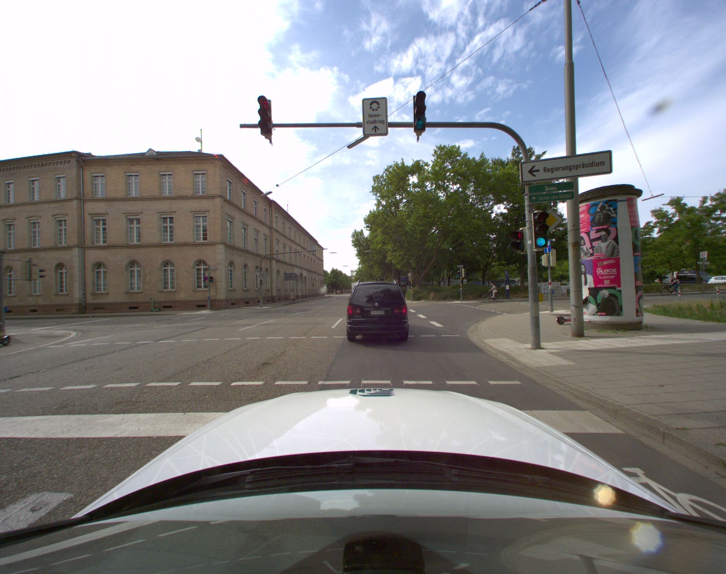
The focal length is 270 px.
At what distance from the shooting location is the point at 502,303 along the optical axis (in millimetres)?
21313

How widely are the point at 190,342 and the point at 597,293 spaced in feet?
39.8

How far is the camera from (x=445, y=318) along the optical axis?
1273cm

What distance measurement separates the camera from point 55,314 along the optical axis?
78.7 feet

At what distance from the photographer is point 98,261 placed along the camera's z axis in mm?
24124

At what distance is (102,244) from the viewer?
24.5m

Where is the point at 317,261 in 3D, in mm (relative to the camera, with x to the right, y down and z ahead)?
(-13072, -6021, 69847)

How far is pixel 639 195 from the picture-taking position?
25.9ft

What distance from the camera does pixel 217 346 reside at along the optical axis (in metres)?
7.37

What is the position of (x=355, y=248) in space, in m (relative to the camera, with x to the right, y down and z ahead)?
(-2.47, -6.93, 51.39)

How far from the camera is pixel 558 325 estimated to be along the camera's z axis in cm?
890

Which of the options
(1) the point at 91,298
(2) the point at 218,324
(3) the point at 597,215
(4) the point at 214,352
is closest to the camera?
(4) the point at 214,352

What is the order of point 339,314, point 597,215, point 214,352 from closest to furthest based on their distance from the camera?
point 214,352
point 597,215
point 339,314

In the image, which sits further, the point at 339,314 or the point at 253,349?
the point at 339,314

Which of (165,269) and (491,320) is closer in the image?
(491,320)

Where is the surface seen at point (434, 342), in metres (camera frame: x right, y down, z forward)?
(1.81, 1.53, 7.36)

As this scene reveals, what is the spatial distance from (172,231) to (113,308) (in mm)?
8465

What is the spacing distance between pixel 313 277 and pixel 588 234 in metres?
57.4

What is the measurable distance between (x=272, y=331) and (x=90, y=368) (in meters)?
4.89

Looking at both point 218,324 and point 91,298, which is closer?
point 218,324

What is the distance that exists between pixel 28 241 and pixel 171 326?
25206 millimetres

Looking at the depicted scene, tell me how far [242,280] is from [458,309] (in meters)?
22.4

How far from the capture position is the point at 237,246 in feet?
90.3
